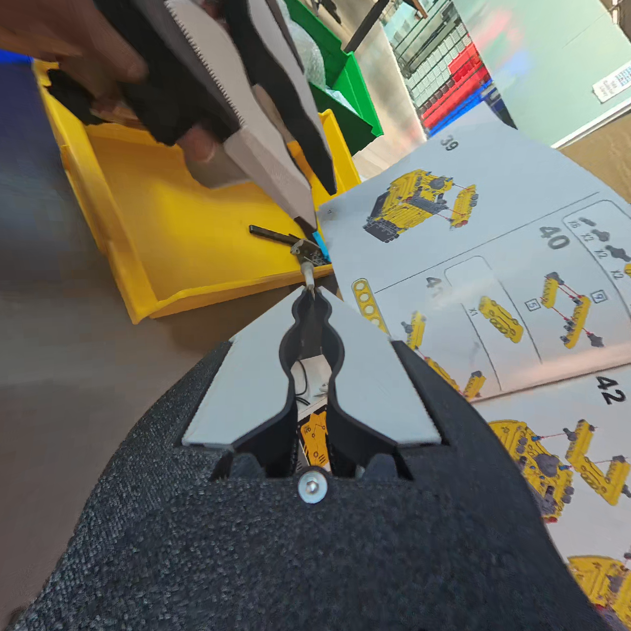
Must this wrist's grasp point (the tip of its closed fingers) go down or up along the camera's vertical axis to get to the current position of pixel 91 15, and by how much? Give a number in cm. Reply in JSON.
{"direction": "up", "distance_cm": 9.5}

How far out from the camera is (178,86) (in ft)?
0.322

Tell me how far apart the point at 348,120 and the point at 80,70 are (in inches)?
16.89

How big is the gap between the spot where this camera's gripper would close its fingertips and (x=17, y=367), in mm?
212

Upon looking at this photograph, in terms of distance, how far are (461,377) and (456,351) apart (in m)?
0.013

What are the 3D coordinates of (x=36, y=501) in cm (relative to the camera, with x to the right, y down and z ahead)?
(-17.7, 11.8, 16.8)

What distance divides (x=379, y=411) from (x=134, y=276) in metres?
0.207

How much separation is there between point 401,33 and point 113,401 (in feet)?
19.042

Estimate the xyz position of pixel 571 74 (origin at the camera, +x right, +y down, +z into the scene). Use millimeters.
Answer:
(2666, -2515, 2759)

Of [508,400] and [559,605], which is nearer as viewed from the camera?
[559,605]

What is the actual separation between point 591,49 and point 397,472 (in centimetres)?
466.2

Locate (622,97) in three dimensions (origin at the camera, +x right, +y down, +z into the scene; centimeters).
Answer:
(292.0, -206.8, 251.4)

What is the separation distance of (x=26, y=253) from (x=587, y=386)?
0.367 meters

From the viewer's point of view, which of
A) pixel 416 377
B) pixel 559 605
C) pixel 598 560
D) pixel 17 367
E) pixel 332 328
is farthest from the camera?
pixel 17 367

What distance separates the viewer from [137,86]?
111mm

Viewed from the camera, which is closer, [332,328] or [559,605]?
[559,605]

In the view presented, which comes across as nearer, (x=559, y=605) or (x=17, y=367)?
(x=559, y=605)

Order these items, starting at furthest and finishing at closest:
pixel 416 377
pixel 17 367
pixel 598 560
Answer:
pixel 17 367 > pixel 598 560 > pixel 416 377

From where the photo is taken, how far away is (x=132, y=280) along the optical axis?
197mm

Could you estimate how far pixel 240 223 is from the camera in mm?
334

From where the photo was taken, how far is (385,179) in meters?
0.169

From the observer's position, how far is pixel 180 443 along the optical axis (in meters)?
0.063

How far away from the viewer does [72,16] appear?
0.321 feet

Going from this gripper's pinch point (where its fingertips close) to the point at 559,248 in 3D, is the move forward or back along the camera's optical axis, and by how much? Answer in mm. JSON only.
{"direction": "back", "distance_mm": 35}

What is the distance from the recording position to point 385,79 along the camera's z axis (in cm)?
351.4

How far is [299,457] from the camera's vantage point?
277 millimetres

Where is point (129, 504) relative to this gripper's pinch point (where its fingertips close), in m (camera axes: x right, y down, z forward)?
(-0.037, 0.052, -0.101)
